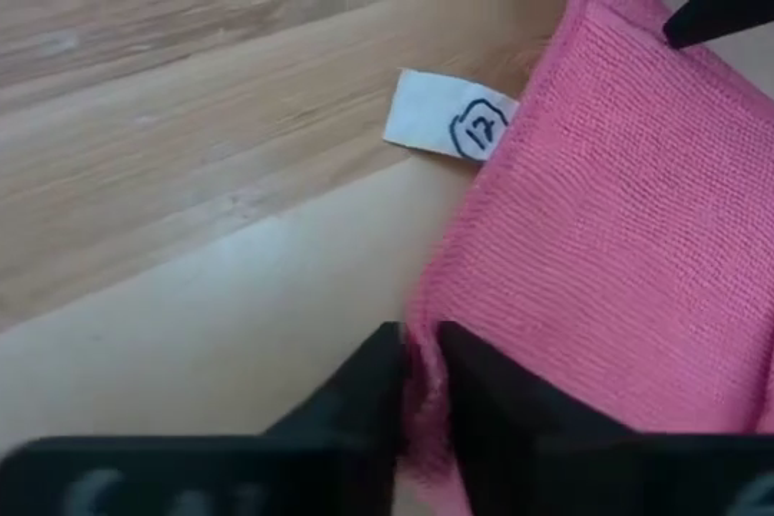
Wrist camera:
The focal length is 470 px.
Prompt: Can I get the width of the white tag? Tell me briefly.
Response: Around 2.8 cm, I'd say.

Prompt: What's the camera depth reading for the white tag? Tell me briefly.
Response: Around 11.1 cm.

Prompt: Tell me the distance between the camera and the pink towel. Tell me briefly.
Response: I'd estimate 11.3 cm.

